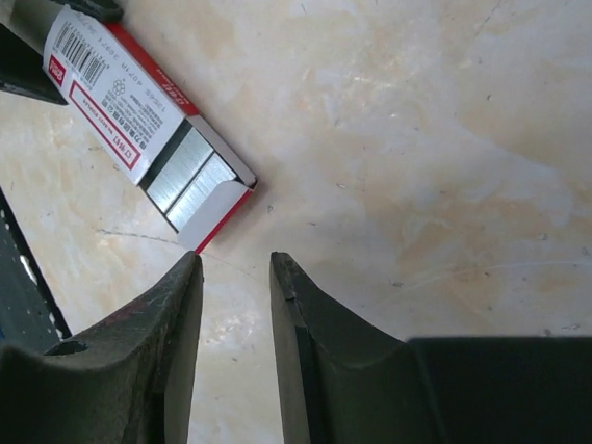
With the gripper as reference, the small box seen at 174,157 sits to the left.
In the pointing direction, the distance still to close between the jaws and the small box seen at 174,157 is 0.041 m.
